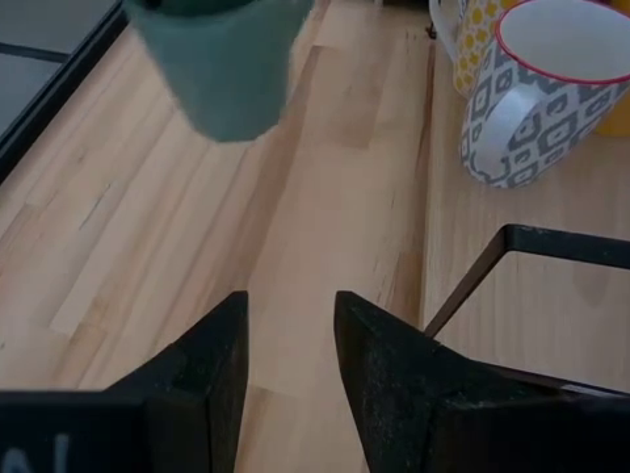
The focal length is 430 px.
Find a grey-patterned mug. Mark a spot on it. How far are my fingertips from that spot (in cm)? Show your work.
Where the fingertips would meet: at (299, 314), depth ≈ 11.0 cm
Grey-patterned mug: at (553, 84), depth ≈ 23.4 cm
Forward = object depth - fingertip depth = 23.4 - 11.0 = 12.4 cm
Right of the fingertips ≈ 15.3 cm
Down from the fingertips ≈ -10.6 cm
Distance = √(forward² + right² + down²) = √(12.4² + 15.3² + (-10.6)²) = 22.4 cm
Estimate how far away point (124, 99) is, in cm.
47.5
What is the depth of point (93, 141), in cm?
44.4
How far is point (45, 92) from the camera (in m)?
0.47
